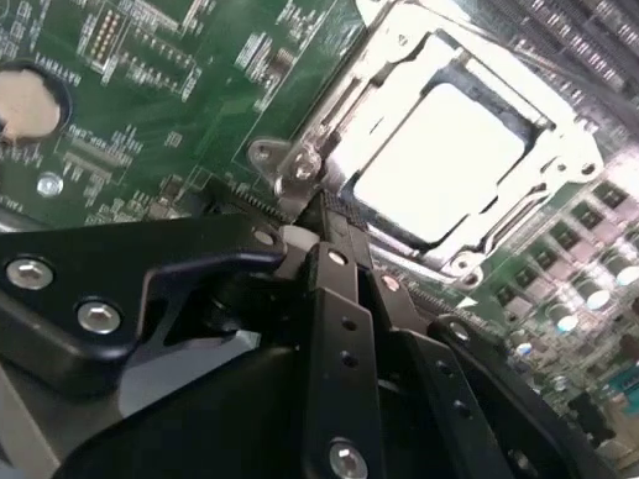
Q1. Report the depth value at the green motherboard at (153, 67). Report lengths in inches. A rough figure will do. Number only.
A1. 6

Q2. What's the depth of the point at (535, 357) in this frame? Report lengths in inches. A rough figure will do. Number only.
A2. 9

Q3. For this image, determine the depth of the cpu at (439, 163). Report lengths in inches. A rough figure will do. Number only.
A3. 6

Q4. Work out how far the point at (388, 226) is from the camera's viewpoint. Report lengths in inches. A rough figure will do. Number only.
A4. 7

